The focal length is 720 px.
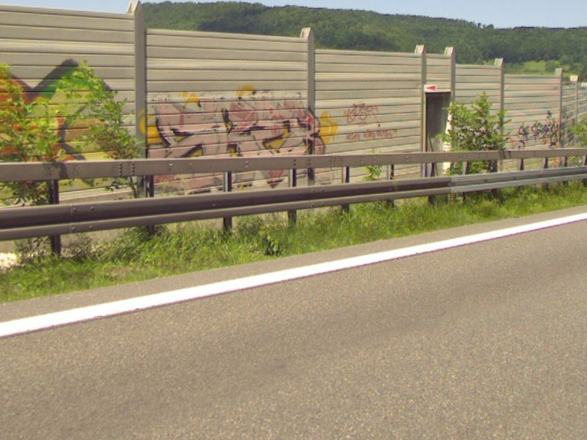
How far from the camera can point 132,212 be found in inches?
316

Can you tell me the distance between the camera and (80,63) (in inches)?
376

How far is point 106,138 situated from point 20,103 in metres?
1.41

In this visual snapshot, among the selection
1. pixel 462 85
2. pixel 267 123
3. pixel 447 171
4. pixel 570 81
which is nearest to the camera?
pixel 267 123

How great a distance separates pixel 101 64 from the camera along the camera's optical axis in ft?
32.1

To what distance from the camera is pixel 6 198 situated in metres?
7.75

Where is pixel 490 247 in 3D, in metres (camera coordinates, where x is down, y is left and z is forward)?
(0.32, -2.51, 9.93)

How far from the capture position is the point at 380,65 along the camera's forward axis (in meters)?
15.0

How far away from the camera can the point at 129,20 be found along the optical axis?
396 inches

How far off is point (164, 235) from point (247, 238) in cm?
134

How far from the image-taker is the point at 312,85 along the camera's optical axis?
13360 mm

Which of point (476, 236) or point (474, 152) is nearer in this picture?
point (476, 236)

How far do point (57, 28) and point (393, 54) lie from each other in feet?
26.8

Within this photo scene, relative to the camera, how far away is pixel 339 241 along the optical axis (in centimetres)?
1017

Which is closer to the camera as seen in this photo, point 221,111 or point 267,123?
point 221,111

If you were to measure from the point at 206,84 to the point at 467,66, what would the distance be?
858cm

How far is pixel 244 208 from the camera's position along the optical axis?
9.38m

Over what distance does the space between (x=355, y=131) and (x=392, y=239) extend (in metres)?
4.50

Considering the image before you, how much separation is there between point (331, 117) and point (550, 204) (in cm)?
498

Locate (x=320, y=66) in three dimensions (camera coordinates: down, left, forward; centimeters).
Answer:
(-277, -48, 1355)

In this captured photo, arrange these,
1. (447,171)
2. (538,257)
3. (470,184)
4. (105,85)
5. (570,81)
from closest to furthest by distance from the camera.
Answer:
(105,85), (538,257), (470,184), (447,171), (570,81)

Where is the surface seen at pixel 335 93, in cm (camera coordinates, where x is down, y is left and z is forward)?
(-235, -79, 1401)
